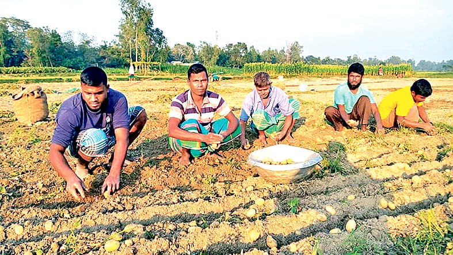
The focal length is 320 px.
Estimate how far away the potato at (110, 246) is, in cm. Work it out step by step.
Opposite edges: (104, 245), (119, 245)
Real size ≈ 8.5 cm
Apparent size = 119 - 104 = 15 px
Distance = focal length * real size / apparent size = 320 * 8.5 / 15 = 181.3 cm
